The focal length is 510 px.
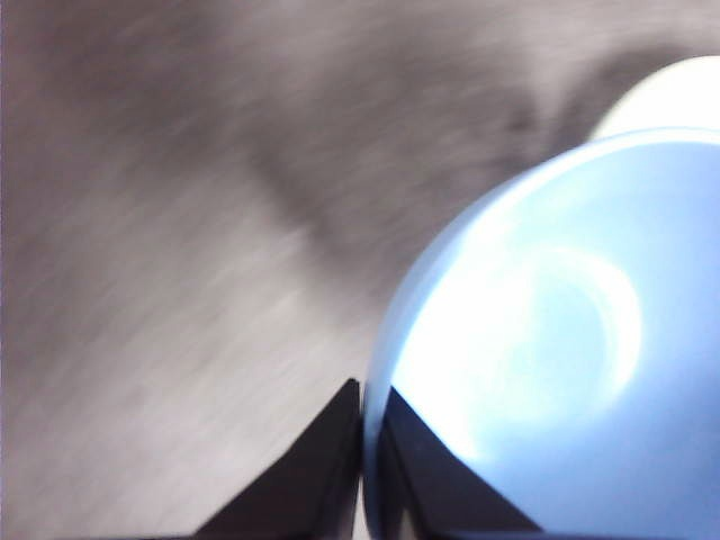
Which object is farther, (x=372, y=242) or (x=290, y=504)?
(x=372, y=242)

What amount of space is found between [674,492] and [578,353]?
4.9 cm

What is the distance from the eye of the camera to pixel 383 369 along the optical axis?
3.85 inches

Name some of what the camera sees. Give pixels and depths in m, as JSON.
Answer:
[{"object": "bowl", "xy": [540, 350], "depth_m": 0.167}]

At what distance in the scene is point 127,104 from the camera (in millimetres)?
190

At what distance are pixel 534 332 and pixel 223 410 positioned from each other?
0.418 feet

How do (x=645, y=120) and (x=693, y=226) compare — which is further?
(x=645, y=120)

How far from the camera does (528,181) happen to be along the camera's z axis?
0.351ft

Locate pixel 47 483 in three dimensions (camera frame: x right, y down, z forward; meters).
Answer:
(-0.121, 0.080, 0.192)

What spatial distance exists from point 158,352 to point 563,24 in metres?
0.237

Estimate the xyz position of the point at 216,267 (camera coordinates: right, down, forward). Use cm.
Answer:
(-6.1, -0.1, 20.5)

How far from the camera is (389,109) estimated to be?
0.223 m

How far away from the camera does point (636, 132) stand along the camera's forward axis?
0.115m

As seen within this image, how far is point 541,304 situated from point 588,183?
0.149 ft

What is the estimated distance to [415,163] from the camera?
0.749 feet

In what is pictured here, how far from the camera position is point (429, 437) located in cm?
9.2

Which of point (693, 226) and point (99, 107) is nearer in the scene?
point (693, 226)

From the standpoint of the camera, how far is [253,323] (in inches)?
8.31
